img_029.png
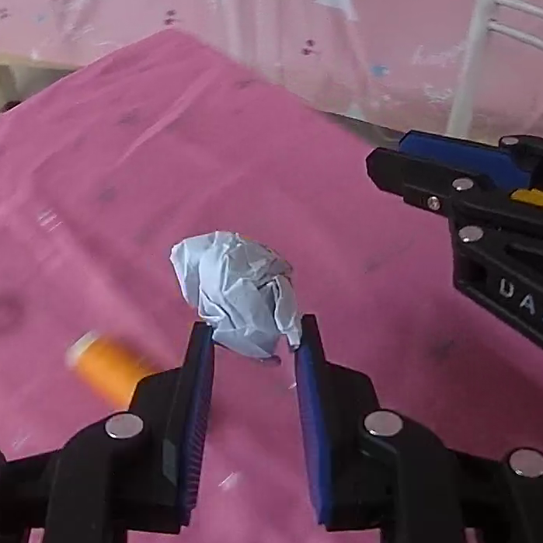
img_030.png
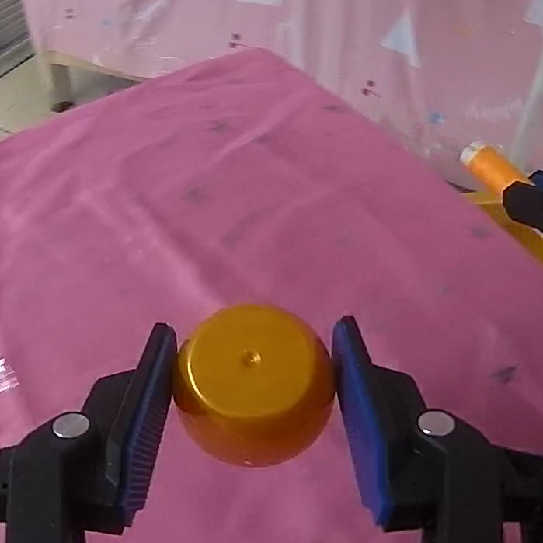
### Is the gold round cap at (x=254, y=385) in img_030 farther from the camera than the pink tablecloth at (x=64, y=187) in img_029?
No

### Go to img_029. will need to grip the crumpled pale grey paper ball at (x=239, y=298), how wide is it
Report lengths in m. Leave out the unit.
0.024

